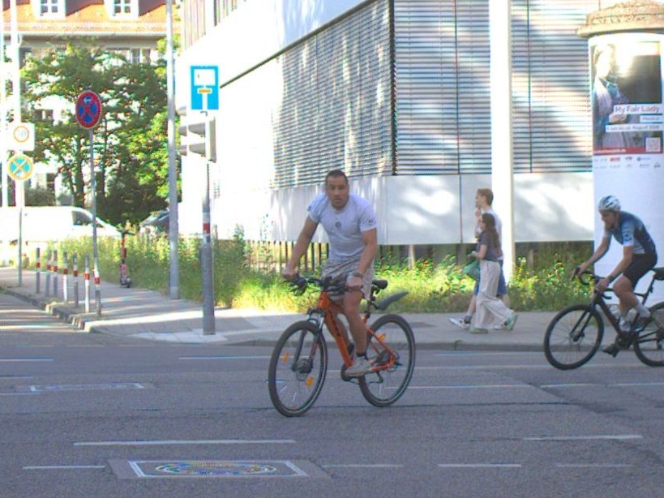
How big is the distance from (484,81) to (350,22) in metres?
8.31

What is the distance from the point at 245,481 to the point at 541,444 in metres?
3.10

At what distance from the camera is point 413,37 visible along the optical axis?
47.5 metres

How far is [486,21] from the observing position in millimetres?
47224

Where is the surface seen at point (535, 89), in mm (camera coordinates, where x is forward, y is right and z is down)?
(43285, 3163, -2457)

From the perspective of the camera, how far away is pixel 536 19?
4337 centimetres

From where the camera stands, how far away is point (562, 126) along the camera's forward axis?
4738cm

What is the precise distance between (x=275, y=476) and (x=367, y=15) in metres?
37.3

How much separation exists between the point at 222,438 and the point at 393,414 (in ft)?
7.93

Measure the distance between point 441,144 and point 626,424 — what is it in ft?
90.3

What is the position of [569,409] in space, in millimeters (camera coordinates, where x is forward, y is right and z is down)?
(21401, 1831, 1226)

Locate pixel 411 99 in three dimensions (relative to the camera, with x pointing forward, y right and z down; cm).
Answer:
(4751, 136, -254)

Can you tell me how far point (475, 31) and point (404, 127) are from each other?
2.51m

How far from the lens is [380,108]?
51503 millimetres

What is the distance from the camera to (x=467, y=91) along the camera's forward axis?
47.2 m

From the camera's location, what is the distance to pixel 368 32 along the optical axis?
53100 millimetres

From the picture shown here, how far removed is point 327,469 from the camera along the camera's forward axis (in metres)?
16.9

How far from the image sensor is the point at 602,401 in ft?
73.6
